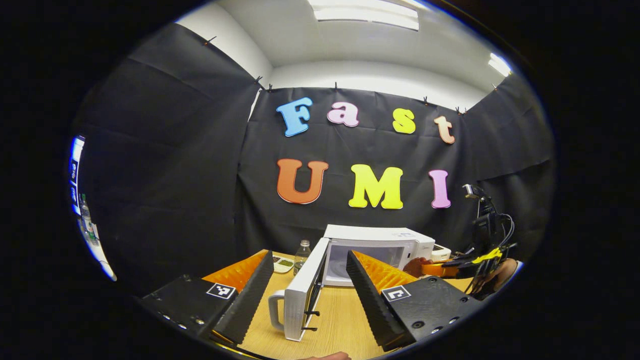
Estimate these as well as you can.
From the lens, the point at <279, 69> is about 1635 millimetres away.
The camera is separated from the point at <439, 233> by 771 millimetres.
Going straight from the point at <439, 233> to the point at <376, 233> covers 609 millimetres.
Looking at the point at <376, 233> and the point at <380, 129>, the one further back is the point at <380, 129>.
